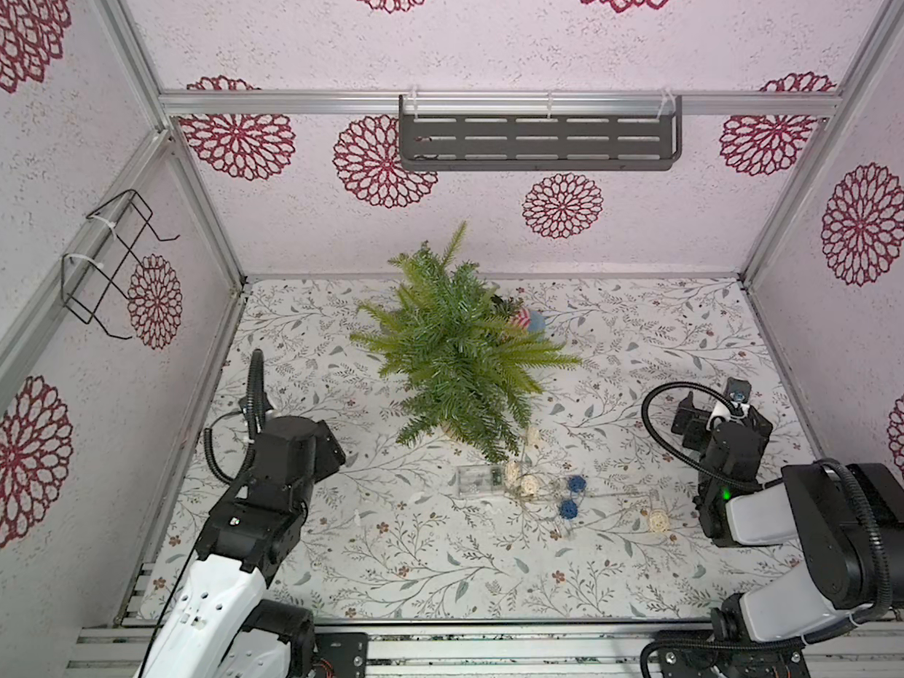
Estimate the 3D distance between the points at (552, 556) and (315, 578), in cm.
36.9
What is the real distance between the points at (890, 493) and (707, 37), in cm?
73.1
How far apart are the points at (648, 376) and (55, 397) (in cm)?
97.7
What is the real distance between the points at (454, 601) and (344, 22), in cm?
91.1
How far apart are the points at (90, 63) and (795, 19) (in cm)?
108.2
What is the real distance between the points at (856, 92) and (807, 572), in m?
0.812
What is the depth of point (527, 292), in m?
1.215
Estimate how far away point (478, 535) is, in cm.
87.3
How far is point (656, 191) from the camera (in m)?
1.122
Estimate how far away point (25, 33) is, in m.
0.681
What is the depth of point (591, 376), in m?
1.072
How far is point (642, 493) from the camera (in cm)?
91.7
